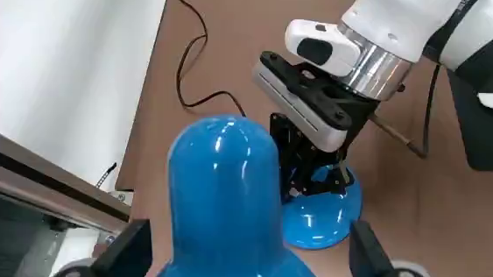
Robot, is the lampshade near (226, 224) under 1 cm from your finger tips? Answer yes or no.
No
